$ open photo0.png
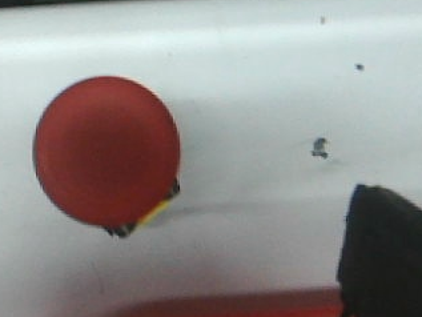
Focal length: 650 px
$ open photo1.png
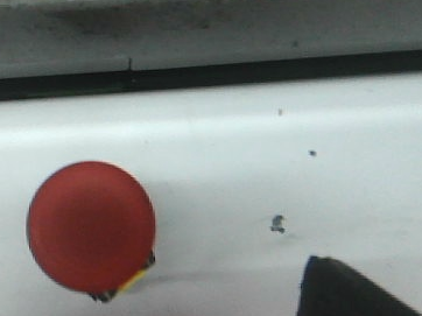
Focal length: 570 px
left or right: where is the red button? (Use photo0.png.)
left
